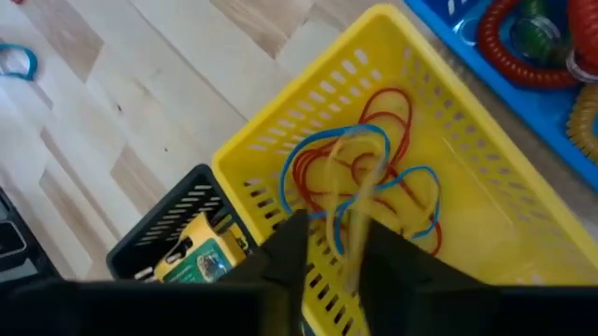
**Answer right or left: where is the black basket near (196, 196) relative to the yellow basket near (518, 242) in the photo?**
Left.

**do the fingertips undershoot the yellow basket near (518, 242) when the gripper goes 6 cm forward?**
No.

